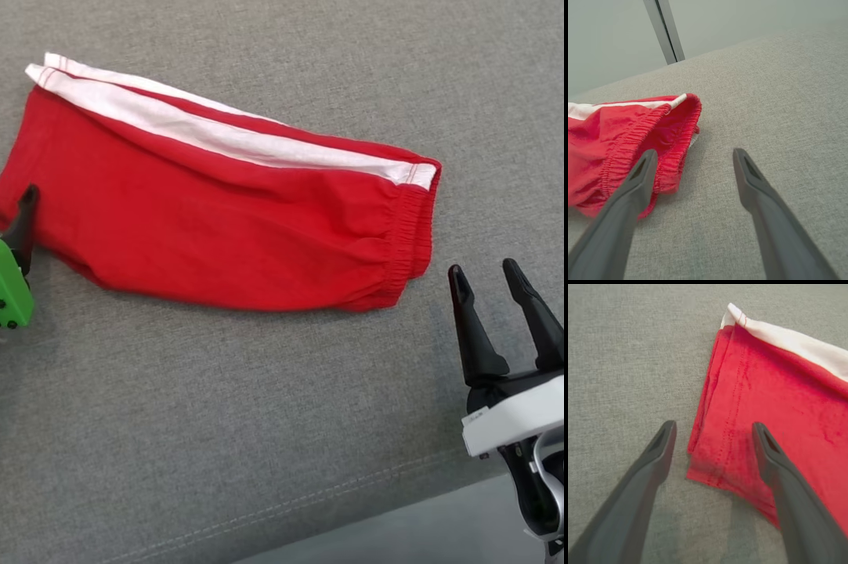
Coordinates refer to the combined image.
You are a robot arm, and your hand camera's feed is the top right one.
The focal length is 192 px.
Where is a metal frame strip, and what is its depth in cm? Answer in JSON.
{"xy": [664, 31], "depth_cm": 67.2}
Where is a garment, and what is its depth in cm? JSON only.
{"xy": [586, 155], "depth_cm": 15.9}
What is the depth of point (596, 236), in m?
0.061
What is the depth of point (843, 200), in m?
0.128
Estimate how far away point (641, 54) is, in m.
0.721
